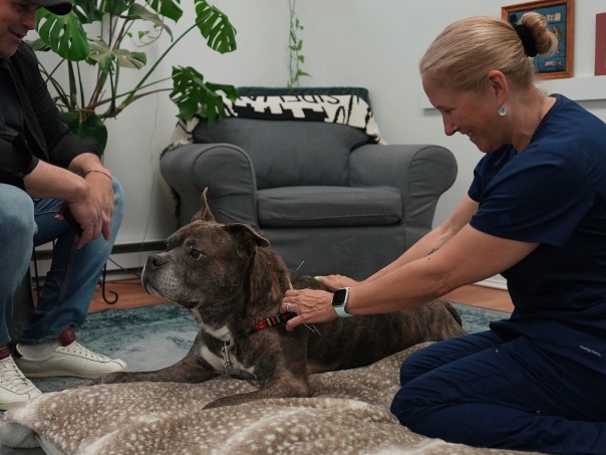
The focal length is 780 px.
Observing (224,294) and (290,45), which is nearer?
(224,294)

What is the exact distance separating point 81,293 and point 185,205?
1714 millimetres

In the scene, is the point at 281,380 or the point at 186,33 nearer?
the point at 281,380

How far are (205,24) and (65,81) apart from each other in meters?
0.89

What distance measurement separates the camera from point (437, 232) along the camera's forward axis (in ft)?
7.15

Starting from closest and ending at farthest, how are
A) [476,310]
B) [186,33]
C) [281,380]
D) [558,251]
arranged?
[558,251] < [281,380] < [476,310] < [186,33]

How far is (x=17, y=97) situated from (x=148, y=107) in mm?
2159

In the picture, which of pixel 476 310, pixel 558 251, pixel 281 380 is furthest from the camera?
pixel 476 310

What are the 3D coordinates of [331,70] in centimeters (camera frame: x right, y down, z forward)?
(20, -110, 552)

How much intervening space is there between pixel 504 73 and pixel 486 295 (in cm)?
266

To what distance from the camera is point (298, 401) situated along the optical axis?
1882 mm

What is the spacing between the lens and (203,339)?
2257 mm

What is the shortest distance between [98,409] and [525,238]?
1075mm

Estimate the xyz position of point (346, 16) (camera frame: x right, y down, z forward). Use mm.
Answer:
(295, -1435, 5357)

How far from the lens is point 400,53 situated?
16.5 ft

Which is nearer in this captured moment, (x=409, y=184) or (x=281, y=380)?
(x=281, y=380)

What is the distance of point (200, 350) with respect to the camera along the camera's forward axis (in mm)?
2270

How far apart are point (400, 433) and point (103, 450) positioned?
2.12 ft

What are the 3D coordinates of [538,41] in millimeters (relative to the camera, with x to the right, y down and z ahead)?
(498, -394, 1695)

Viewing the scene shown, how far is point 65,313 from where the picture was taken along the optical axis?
2.56m

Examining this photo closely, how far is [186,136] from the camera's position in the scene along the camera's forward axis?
4366 millimetres

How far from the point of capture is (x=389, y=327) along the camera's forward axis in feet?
7.99

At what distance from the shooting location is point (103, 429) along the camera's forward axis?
70.2 inches
